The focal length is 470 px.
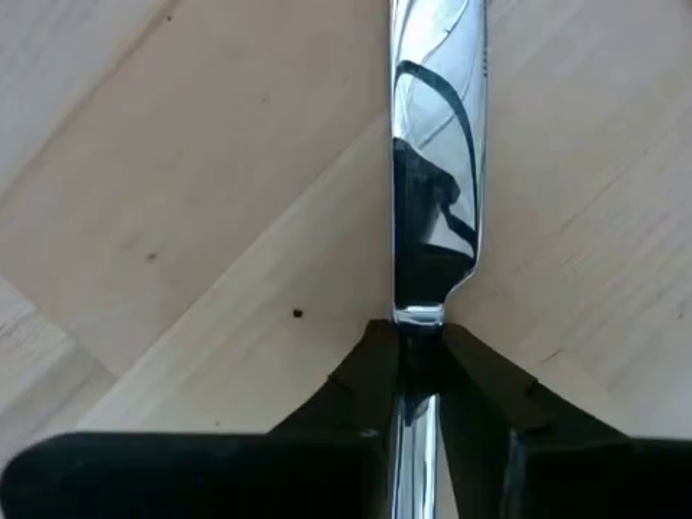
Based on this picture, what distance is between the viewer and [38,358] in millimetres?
102

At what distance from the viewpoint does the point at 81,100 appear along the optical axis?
0.09 metres

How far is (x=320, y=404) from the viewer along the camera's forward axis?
6.8 centimetres

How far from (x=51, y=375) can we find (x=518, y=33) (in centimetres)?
11.9

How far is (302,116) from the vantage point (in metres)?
0.09

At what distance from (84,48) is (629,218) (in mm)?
112

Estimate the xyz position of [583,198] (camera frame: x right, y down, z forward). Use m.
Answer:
(0.046, -0.012, 0.090)

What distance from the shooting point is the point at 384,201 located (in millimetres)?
93

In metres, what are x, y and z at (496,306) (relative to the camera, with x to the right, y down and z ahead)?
(0.031, 0.010, 0.094)

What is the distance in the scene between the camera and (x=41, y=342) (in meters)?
0.10

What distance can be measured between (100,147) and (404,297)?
2.69 inches

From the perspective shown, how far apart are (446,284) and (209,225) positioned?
0.162ft

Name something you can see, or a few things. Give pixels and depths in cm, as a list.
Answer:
- handle (418, 320): 9.5 cm
- table knife (437, 159): 8.9 cm

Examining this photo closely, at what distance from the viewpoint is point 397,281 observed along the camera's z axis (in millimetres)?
94

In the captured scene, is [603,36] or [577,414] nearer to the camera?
[577,414]

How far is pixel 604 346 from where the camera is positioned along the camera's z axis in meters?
0.09

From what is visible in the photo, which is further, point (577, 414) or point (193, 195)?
point (193, 195)
